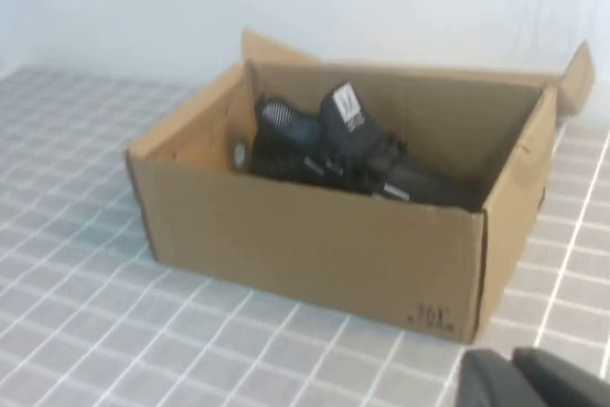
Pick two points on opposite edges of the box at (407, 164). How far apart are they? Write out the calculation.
True span ≈ 34.5 cm
Opposite edges: (184, 105), (540, 199)
Span in pixels = √((540 - 184)² + (199 - 105)²) = 368 px
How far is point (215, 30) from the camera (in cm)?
96.5
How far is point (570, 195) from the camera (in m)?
0.660
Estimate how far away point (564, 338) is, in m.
0.516
